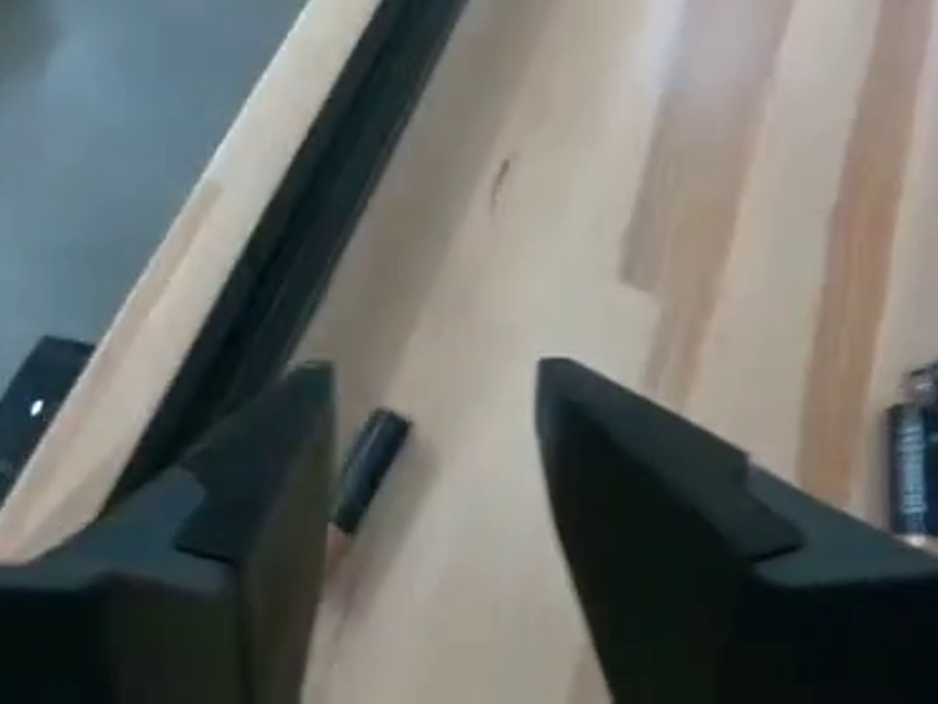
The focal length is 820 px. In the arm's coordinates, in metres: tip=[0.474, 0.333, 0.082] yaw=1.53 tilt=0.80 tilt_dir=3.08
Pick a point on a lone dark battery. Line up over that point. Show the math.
Lone dark battery: pixel (366, 465)
Going straight down, the gripper lands at: (413, 504)
Offset right in the picture ≈ -0.011 m
Offset up in the picture ≈ 0.009 m
Picture right, in the arm's axes = (cos(yaw), sin(yaw)) = (cos(1.53), sin(1.53)) = (0.041, 0.999)
Picture up, in the arm's axes = (-sin(yaw), cos(yaw)) = (-0.999, 0.041)
Move = offset right * picture right + offset up * picture up = -0.011 * (0.041, 0.999) + 0.009 * (-0.999, 0.041) = (-0.009, -0.011) m
Target = tip + move = (0.474, 0.333) + (-0.009, -0.011) = (0.465, 0.322) m
Length of the move = sqrt((-0.009)^2 + (-0.011)^2) = 0.014 m
Lined up to begin with (within 0.02 m)? 0.014 < 0.02, so yes
